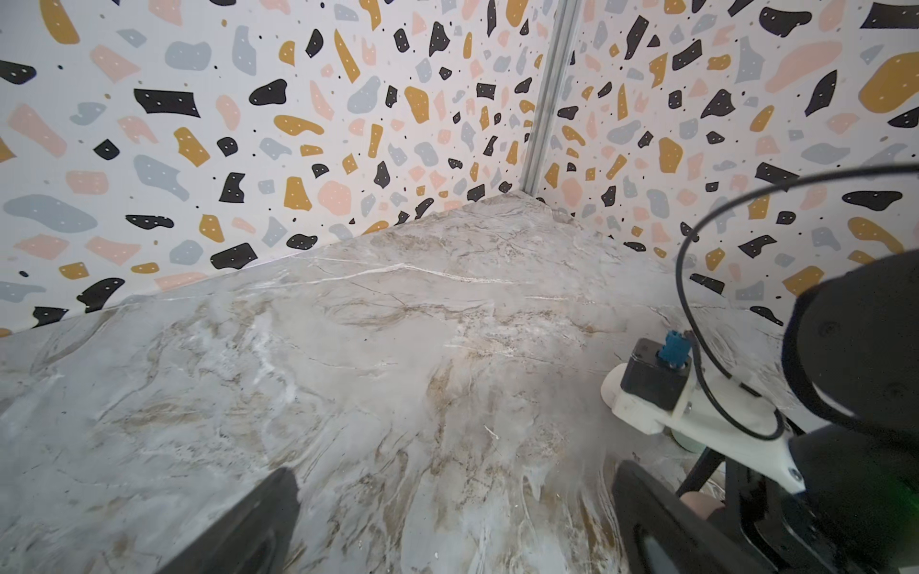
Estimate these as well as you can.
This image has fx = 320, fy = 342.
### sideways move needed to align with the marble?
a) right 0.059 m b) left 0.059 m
b) left 0.059 m

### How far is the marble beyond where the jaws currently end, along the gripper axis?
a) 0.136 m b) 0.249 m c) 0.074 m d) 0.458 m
b) 0.249 m

